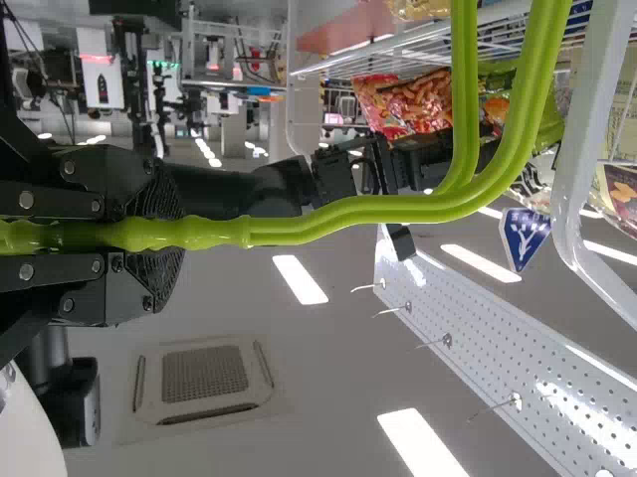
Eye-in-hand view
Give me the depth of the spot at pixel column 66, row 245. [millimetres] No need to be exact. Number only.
132
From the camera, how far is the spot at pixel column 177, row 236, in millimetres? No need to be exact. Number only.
146
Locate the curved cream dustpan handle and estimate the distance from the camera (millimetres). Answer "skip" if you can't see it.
skip
